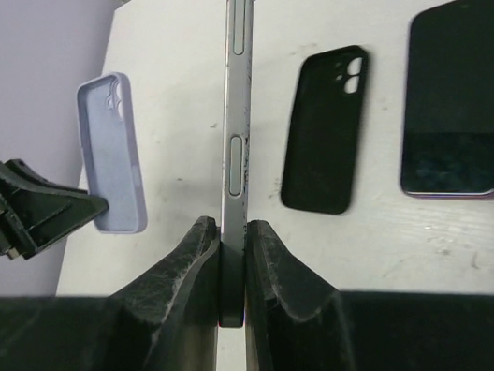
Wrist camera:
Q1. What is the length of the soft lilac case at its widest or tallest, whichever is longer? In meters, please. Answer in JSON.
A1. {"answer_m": 0.151}

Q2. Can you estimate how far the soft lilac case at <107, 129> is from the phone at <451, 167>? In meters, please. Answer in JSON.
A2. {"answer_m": 0.302}

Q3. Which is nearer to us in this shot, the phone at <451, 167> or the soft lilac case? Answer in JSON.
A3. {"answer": "phone"}

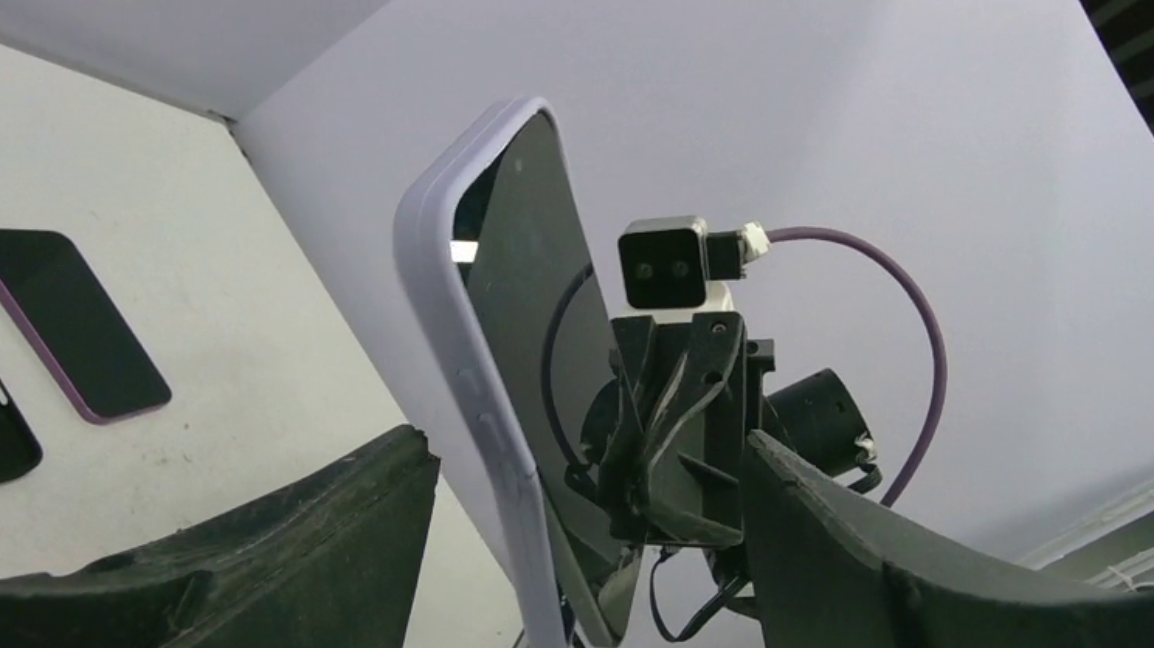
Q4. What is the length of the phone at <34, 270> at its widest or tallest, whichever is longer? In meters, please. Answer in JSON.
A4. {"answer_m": 0.149}

